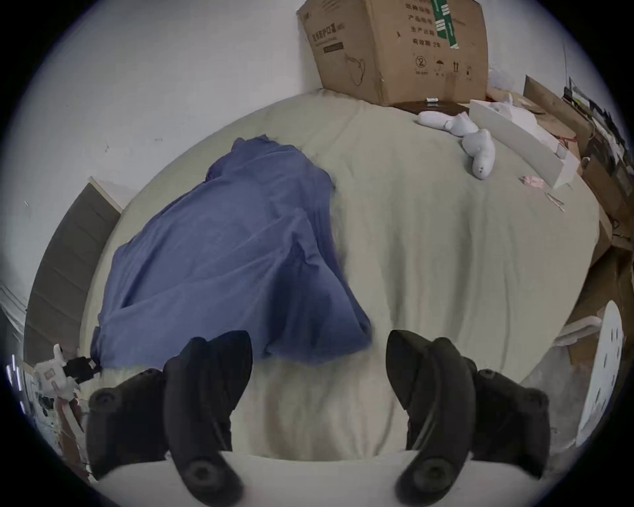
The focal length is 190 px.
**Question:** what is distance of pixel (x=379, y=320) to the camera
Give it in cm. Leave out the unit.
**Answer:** 14.2

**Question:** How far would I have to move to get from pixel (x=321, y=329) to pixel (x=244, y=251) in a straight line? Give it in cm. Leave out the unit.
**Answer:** 12.9

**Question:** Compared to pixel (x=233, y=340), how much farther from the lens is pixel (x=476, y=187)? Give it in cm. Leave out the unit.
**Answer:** 10.6

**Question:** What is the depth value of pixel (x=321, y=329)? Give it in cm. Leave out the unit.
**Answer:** 14.7

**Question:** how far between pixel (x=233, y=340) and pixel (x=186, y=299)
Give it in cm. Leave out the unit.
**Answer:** 17.6

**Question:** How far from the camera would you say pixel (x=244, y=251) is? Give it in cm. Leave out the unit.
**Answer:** 21.4

